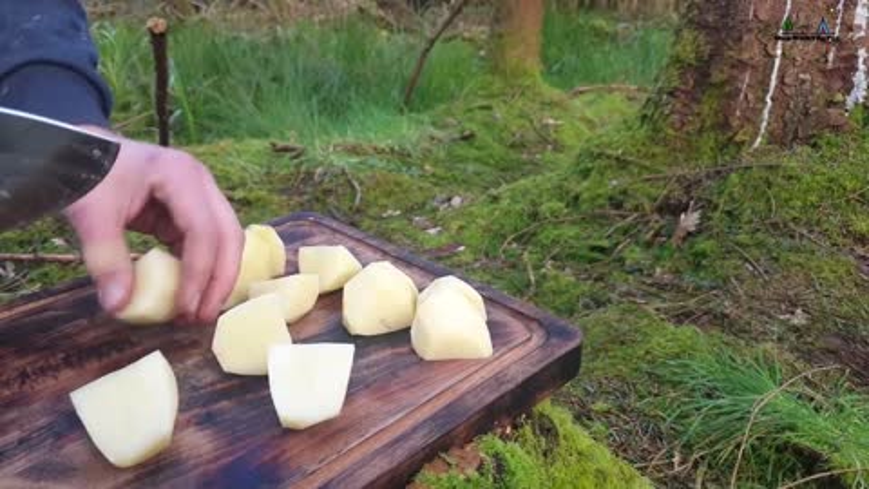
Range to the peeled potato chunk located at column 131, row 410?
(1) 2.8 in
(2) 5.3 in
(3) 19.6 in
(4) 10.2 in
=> 3
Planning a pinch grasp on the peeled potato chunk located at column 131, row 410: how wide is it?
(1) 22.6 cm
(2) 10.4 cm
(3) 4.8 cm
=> 3
